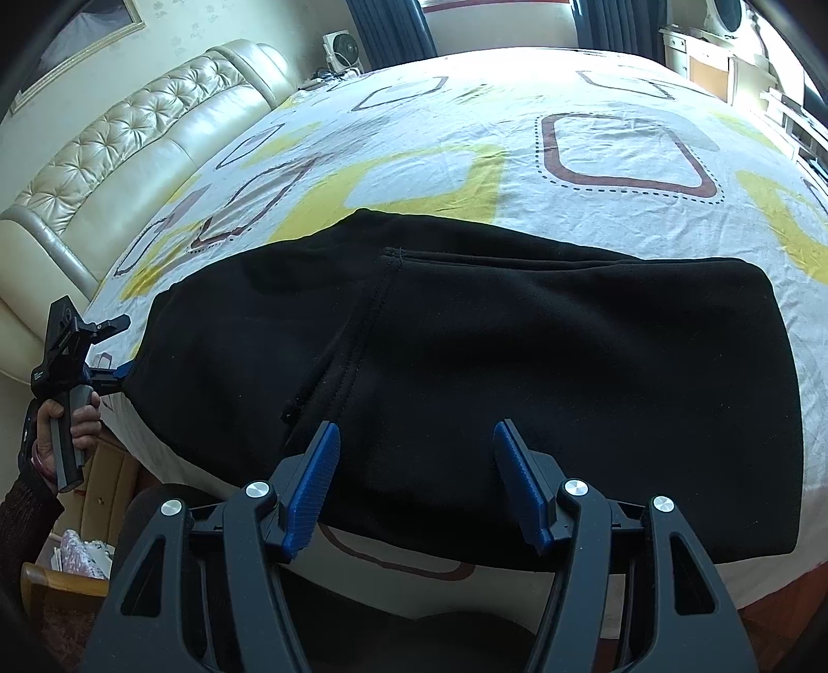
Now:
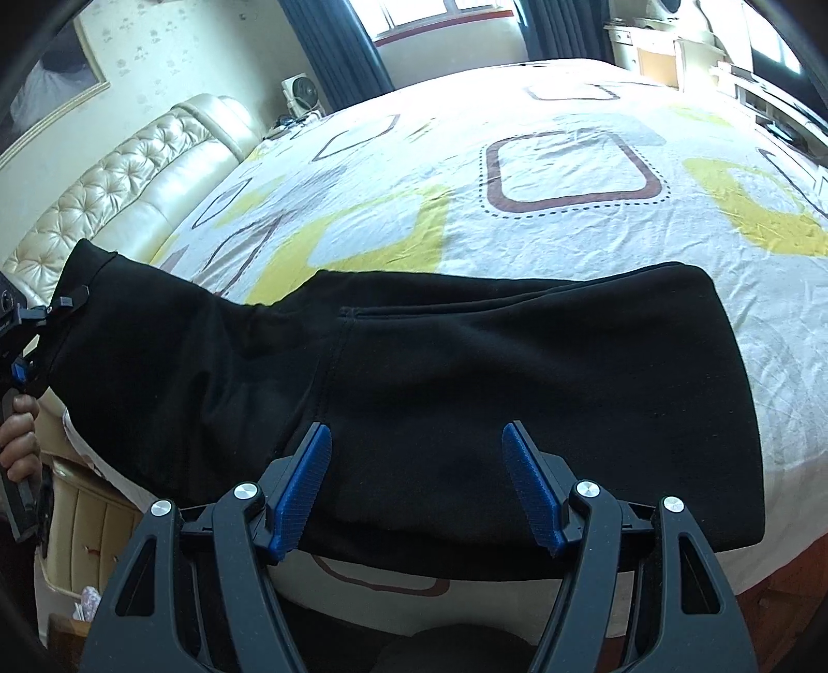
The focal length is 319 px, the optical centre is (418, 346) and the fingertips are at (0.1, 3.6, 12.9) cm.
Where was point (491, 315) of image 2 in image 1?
[556, 276]
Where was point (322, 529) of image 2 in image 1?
[344, 503]
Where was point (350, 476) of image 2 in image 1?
[384, 441]
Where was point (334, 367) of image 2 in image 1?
[376, 308]
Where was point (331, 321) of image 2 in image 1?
[373, 261]
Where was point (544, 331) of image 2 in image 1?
[611, 302]
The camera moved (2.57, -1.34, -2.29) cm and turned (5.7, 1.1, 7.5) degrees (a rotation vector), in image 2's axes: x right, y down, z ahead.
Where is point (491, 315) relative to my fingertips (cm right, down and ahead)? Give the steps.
In image 1: (556, 276)
Lens distortion: too large to triangulate
Depth ≈ 18.0 cm
Right of the camera = (x - centre x) * depth / focal length = (491 - 418) * 18.0 / 319 = 4.1 cm
Down from the camera = (y - centre y) * depth / focal length = (315 - 346) * 18.0 / 319 = -1.7 cm
Offset = (right, down, depth) - fingertips = (4.1, -1.7, 18.0) - (0.1, 3.6, 12.9) = (4.0, -5.3, 5.1) cm
Would closing now pinch that exact spot? no
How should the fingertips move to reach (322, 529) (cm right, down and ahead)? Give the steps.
In image 1: (344, 503)
Lens distortion: too large to triangulate
Depth ≈ 15.3 cm
Right of the camera ≈ -5.5 cm
Down from the camera ≈ 10.3 cm
Offset = (right, down, depth) - fingertips = (-5.5, 10.3, 15.3) - (0.1, 3.6, 12.9) = (-5.6, 6.7, 2.4) cm
Would closing now pinch that exact spot? no
